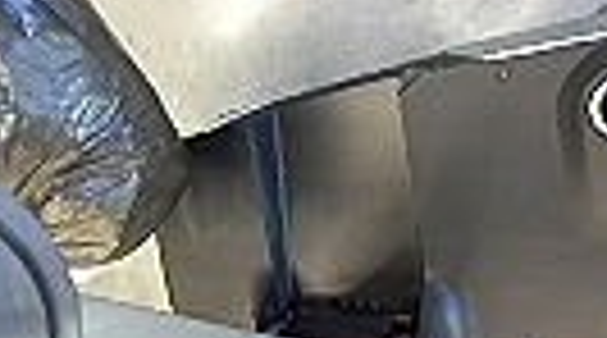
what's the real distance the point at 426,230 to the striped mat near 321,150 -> This image doesn't seem to have a striped mat in it.
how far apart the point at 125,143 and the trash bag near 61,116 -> Roughly 5.3 centimeters
